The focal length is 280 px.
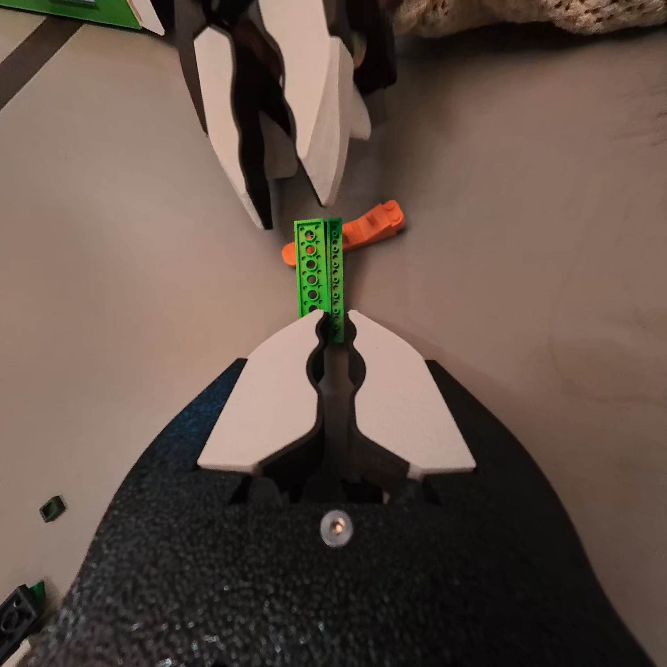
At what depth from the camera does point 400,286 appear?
0.513 ft

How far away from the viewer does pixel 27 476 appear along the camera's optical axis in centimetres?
14.1

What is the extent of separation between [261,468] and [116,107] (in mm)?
310

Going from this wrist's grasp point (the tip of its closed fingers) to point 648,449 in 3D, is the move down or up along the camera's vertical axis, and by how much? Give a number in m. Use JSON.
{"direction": "down", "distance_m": 0.059}

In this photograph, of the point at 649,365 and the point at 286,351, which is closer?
the point at 286,351

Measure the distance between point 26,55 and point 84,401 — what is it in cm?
34.8

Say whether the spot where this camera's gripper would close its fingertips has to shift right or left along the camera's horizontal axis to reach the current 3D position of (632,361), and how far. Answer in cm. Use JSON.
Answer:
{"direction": "right", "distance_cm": 14.2}

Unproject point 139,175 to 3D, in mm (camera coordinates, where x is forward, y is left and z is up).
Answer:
(200, 138, 113)

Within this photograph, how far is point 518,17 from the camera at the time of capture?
0.610 feet

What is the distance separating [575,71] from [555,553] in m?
0.29

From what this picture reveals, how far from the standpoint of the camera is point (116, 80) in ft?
0.78

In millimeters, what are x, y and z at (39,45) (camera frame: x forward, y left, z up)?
(262, 275, 270)

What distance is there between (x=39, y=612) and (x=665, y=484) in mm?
266

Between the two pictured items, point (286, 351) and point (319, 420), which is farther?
point (286, 351)

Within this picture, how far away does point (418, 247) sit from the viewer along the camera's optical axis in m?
0.16

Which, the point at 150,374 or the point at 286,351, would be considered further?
the point at 150,374

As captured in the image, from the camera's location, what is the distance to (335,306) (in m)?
0.14

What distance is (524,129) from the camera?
0.600 ft

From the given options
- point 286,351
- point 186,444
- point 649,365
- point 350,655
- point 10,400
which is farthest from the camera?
point 10,400

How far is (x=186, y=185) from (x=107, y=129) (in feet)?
0.32

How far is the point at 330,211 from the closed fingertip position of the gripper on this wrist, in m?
0.07

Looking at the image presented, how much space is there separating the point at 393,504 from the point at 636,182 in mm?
232

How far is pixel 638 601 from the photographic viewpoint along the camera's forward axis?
0.350ft

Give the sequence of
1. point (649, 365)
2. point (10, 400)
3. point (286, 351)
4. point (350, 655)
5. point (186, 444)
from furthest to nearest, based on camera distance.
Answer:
point (10, 400) > point (649, 365) > point (286, 351) > point (186, 444) > point (350, 655)

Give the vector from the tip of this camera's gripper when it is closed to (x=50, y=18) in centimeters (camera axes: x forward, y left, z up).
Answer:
(13.2, 28.0, 30.2)

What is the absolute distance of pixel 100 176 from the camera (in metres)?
0.20

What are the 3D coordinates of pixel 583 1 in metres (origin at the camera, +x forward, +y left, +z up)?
(0.176, -0.158, 0.209)
